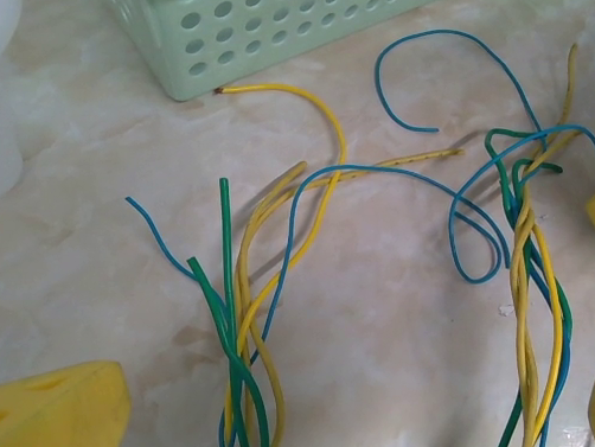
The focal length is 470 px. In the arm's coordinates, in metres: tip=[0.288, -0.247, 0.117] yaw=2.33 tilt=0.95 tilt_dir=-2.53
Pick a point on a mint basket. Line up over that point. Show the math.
Mint basket: at (281, 13)
Where the gripper would land: (307, 422)
Error right in the picture ≈ -0.026 m
Error up in the picture ≈ 0.167 m
Picture right, in the arm's axes = (cos(yaw), sin(yaw)) = (cos(2.33), sin(2.33)) = (-0.688, 0.725)
Picture up, in the arm's axes = (-sin(yaw), cos(yaw)) = (-0.725, -0.688)
Move = error right × picture right + error up × picture up = -0.026 × (-0.688, 0.725) + 0.167 × (-0.725, -0.688) = (-0.103, -0.134) m
Goal = tip + move = (0.288, -0.247) + (-0.103, -0.134) = (0.185, -0.381) m
Distance to move = √((-0.103)² + (-0.134)²) = 0.169 m
Lined up before the move (within 0.02 m)? 0.169 ≥ 0.02, so no
